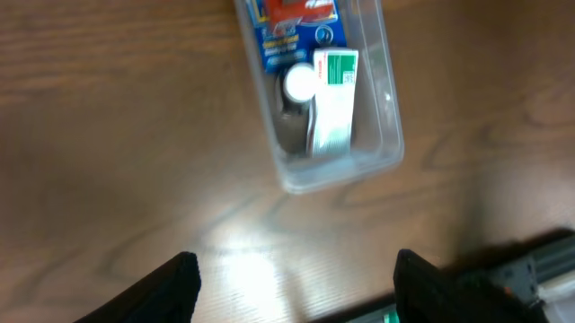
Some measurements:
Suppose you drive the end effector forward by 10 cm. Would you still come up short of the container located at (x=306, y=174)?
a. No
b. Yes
b

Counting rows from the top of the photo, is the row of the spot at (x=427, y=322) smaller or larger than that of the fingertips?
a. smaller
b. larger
b

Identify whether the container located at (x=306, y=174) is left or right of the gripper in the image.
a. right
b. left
a

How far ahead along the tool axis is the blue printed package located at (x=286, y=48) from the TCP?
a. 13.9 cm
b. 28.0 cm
b

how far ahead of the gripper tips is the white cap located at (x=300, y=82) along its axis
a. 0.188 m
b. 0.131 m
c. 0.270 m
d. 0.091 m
a

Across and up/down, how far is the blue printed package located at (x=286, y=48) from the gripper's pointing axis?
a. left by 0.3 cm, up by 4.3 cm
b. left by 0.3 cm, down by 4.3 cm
a

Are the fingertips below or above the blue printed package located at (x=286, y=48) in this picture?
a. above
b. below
b

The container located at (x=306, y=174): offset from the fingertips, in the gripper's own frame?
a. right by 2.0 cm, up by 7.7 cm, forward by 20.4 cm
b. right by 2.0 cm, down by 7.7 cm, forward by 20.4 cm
b

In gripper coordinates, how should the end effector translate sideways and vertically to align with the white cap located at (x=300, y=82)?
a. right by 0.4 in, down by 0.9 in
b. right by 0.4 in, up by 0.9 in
b

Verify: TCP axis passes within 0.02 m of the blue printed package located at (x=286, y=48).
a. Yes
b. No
b

